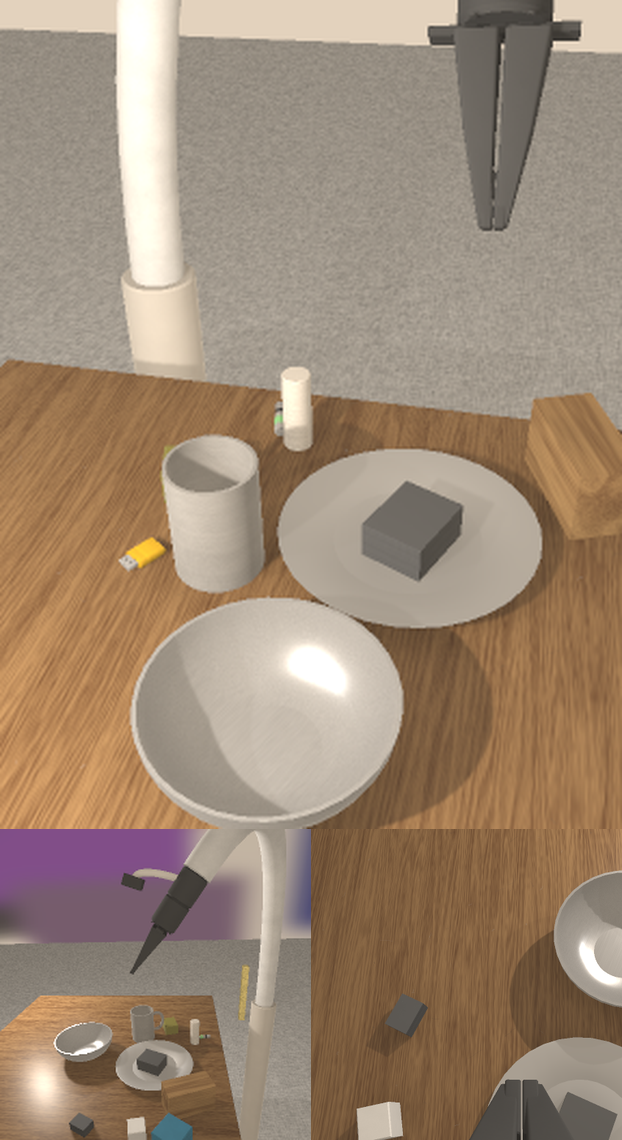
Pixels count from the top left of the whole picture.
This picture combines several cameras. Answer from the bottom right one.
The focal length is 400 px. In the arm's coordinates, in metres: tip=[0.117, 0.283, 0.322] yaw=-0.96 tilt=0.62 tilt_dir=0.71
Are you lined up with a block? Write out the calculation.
Block: pixel (588, 1127)
Spot straight below the gripper: (539, 1106)
Error right in the picture ≈ 0.050 m
Error up in the picture ≈ -0.021 m
Picture right, in the arm's axes = (cos(yaw), sin(yaw)) = (cos(-0.96), sin(-0.96)) = (0.574, -0.819)
Picture up, in the arm's axes = (-sin(yaw), cos(yaw)) = (0.819, 0.574)
Move = error right × picture right + error up × picture up = 0.050 × (0.574, -0.819) + (-0.021) × (0.819, 0.574) = (0.012, -0.053) m
Target = tip + move = (0.117, 0.283) + (0.012, -0.053) = (0.129, 0.230) m
Length of the move = √(0.012² + (-0.053)²) = 0.054 m
Lined up (within 0.02 m)? 0.054 ≥ 0.02, so no
